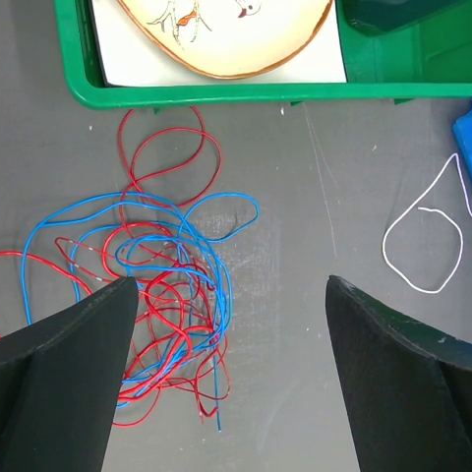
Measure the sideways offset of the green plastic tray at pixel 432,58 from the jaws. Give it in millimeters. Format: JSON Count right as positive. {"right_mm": 208}
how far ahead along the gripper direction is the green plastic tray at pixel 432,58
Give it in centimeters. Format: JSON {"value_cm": 31.3}
